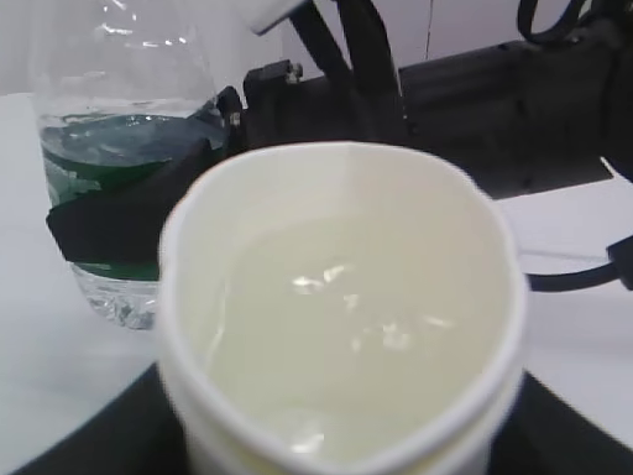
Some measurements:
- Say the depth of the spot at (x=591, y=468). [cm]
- 6.9 cm
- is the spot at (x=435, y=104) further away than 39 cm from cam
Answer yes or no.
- no
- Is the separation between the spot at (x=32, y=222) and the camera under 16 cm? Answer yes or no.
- no
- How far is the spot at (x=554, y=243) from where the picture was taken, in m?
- 0.368 m
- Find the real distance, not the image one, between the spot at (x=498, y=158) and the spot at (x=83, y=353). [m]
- 0.206 m
